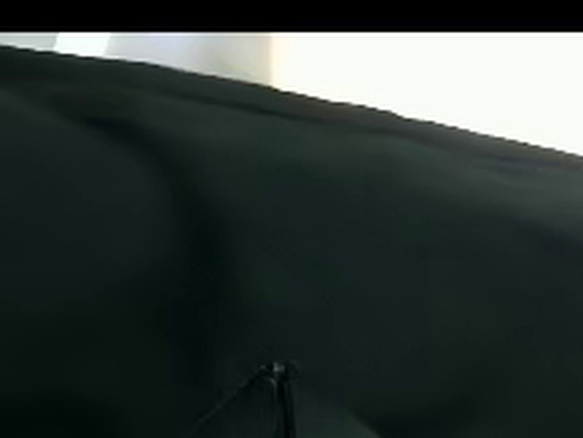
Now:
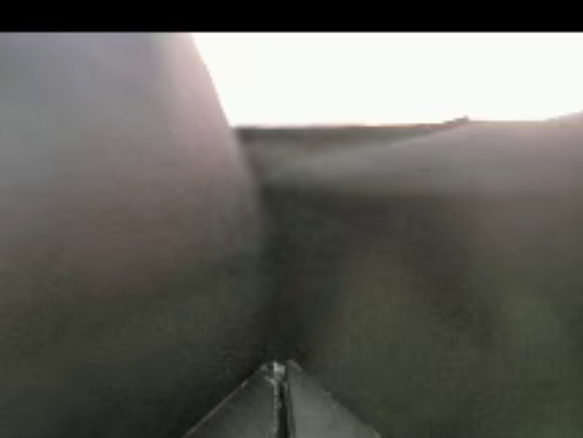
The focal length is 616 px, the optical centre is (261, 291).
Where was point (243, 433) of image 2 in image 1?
on the gripper
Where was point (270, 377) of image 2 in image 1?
on the gripper
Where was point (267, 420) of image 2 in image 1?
on the gripper
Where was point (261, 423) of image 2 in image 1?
on the gripper
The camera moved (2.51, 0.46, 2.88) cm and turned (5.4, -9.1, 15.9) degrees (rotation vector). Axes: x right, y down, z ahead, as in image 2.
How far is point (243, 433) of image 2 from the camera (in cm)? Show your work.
Match in image 1: it moves with the camera, so can't triangulate
Depth: about 12.0 cm
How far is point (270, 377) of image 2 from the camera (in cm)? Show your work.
Match in image 1: it moves with the camera, so can't triangulate
Depth: about 15.3 cm
